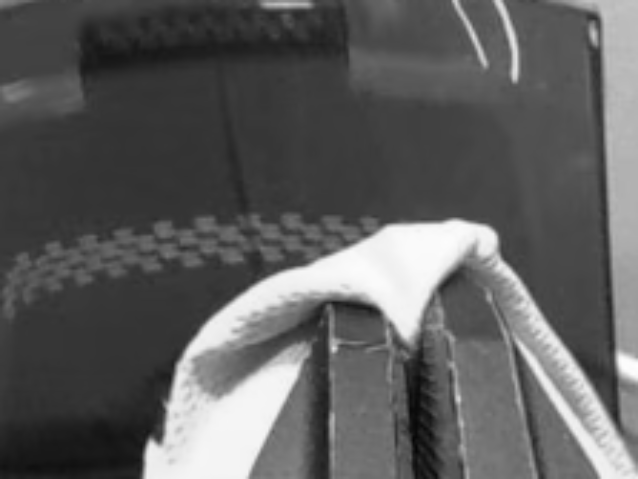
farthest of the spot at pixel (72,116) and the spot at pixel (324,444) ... spot at pixel (72,116)
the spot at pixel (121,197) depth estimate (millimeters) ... 500
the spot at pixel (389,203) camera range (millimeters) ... 489
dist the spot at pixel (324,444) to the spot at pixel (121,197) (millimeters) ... 434
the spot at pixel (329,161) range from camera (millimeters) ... 488
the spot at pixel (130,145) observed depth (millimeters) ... 494
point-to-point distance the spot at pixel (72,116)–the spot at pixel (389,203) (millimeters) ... 180
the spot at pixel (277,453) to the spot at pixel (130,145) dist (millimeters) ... 431
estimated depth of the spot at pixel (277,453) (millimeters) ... 81
